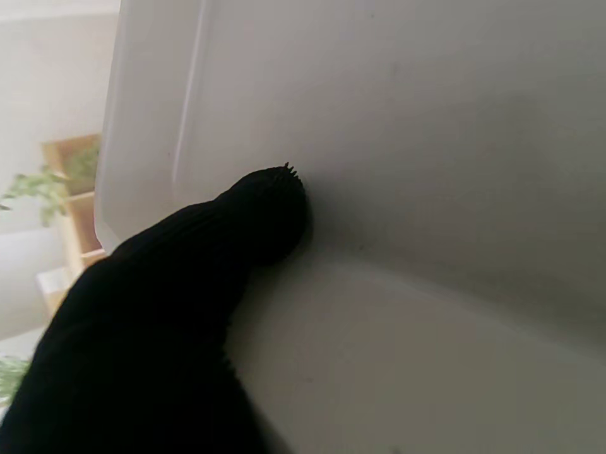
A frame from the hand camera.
Of the spot at (1, 330) and the spot at (478, 267), the more distant from the viewpoint is the spot at (1, 330).
Along the camera's viewing axis, the spot at (555, 108) is 7cm out.
Measured from the camera, the spot at (447, 285) is 9cm away.
The spot at (478, 267) and the spot at (601, 174) sit about 3cm from each other.
The camera sees the spot at (475, 91) at a depth of 8cm.
